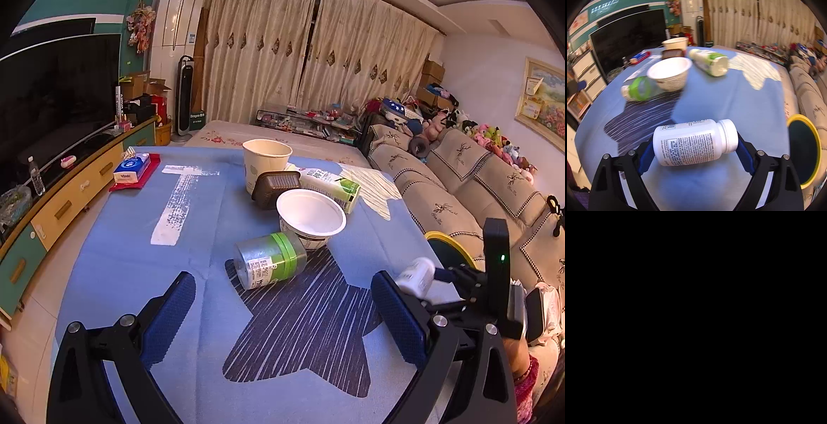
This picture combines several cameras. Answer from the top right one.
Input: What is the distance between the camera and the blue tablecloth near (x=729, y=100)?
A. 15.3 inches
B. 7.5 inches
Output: B
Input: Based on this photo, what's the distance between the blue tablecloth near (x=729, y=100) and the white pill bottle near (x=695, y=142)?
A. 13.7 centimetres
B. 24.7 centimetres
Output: A
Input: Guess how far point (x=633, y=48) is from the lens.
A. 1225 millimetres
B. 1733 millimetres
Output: A
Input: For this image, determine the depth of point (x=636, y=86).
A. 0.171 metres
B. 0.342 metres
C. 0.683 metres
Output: A
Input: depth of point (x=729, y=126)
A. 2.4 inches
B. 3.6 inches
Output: B
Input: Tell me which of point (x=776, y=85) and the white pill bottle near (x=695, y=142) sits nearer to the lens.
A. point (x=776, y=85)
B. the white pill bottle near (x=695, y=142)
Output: B
